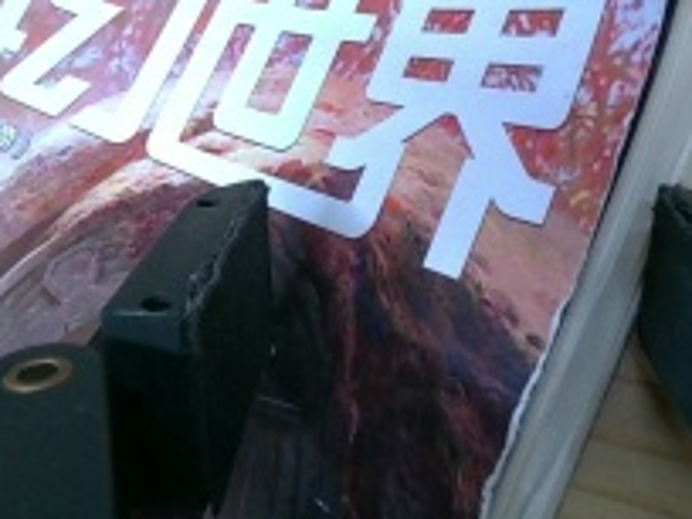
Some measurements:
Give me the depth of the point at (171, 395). 7.1 cm
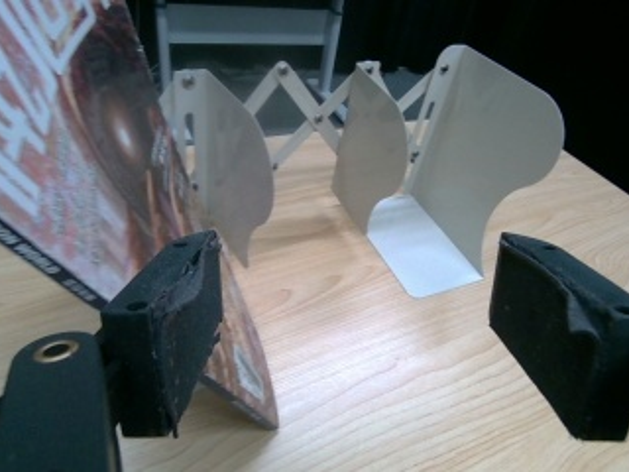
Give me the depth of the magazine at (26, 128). 13.7 cm
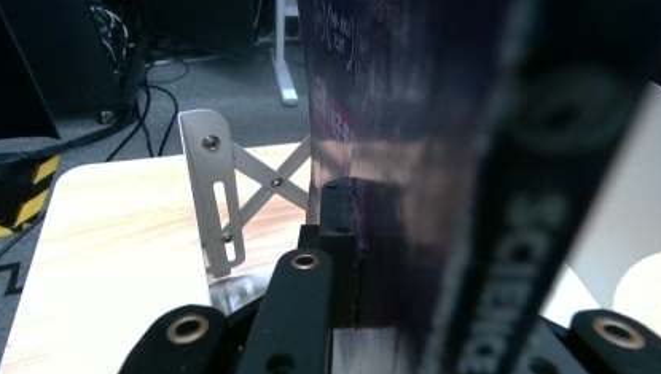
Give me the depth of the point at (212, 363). 5.6 cm
